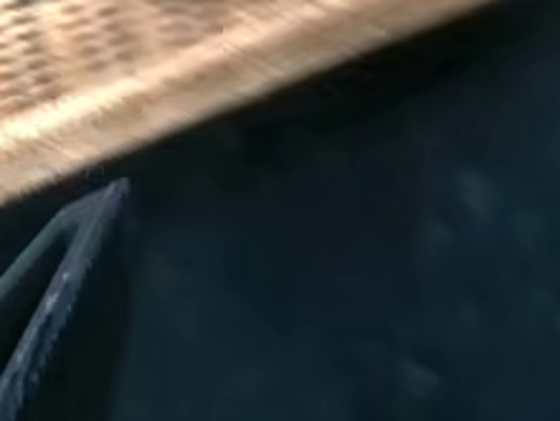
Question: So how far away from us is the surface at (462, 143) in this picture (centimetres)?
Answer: ~28.8 centimetres

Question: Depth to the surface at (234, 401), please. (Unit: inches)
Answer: ~11.0 inches

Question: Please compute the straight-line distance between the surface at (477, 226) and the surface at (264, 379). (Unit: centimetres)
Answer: ~9.1 centimetres

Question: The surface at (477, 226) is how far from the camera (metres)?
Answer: ~0.286 metres

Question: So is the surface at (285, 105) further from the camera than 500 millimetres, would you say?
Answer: no

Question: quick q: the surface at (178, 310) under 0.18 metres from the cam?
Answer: no

